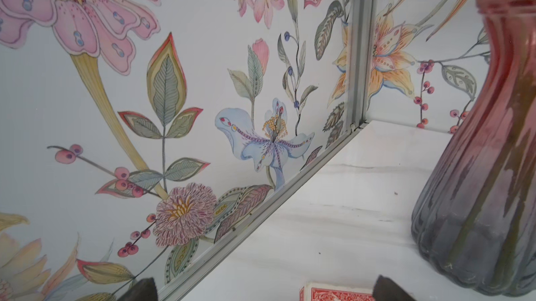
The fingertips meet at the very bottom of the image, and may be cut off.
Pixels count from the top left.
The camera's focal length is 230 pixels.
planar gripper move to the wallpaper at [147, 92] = left by 125 millimeters / up by 45 millimeters
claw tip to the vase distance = 207 millimeters
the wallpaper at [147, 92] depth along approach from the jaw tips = 183 millimeters
